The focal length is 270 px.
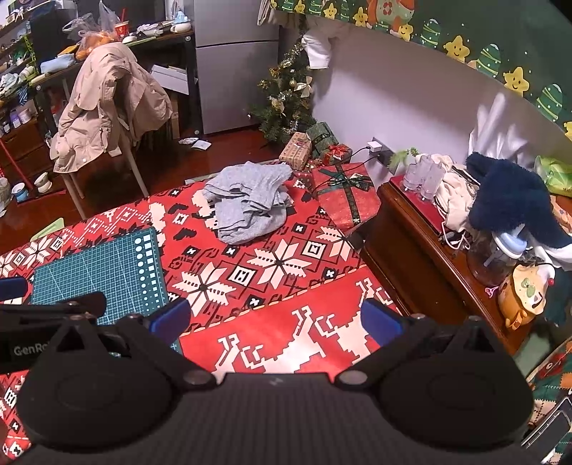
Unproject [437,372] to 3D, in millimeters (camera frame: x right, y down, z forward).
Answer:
(40, 34, 52)

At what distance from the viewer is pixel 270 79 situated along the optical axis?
1.364 m

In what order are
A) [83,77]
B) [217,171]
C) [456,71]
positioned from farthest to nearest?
[217,171] → [83,77] → [456,71]

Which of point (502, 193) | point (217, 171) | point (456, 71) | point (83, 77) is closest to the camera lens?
point (502, 193)

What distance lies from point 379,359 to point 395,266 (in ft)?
2.207

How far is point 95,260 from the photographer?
435 millimetres

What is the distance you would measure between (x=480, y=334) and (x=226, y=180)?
1.669ft

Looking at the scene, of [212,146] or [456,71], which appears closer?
[456,71]

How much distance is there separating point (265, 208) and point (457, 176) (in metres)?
0.495

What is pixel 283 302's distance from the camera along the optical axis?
15.80 inches

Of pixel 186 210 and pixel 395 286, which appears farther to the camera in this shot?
pixel 395 286

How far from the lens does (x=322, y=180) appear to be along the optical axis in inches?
42.32

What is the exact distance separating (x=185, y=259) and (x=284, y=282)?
0.176 metres

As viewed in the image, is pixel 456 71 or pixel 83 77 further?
pixel 83 77

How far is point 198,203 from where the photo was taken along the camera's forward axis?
1.764 feet

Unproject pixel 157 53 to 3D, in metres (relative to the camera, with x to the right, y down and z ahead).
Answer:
(-0.718, -1.081, 1.170)

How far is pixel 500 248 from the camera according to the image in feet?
1.264

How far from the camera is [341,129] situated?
1.308 meters

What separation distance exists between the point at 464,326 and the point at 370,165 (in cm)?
121.4

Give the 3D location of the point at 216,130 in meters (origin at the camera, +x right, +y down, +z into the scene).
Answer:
(-0.419, -0.721, 1.656)

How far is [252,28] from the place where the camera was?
1.181 m

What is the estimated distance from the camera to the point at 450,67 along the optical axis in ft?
1.849

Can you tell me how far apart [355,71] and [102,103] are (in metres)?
1.070
